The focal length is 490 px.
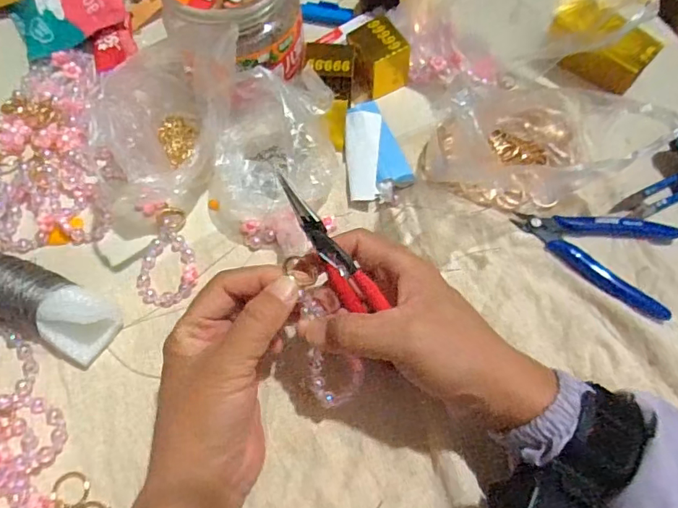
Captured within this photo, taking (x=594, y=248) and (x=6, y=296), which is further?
(x=594, y=248)

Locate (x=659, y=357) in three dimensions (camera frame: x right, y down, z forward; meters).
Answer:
(0.215, 0.070, 0.328)

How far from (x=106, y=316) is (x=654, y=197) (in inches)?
16.53

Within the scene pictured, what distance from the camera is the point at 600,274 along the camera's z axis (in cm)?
34.9

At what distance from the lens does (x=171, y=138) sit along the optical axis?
0.420 m

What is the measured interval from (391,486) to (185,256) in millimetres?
218

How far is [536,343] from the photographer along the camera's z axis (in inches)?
13.35

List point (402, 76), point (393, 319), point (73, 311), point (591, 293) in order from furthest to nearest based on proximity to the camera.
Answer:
point (402, 76), point (591, 293), point (73, 311), point (393, 319)

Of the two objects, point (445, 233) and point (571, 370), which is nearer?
point (571, 370)

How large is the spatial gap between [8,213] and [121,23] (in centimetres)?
20.8

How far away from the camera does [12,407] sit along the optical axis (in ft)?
1.073

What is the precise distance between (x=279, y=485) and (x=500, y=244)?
230 mm

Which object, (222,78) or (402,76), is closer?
(222,78)

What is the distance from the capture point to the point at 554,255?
0.362 meters

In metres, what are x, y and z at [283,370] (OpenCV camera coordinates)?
(-0.039, 0.081, 0.338)

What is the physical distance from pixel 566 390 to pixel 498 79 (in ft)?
0.939

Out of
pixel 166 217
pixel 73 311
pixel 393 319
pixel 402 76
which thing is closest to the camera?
pixel 393 319

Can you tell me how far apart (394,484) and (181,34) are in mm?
346

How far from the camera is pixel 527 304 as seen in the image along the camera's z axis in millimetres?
352

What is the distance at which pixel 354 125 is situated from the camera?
414 millimetres

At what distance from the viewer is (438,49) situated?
45.1cm

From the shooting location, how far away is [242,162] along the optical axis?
1.281ft

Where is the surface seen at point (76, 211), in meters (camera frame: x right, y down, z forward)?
(-0.213, -0.035, 0.397)
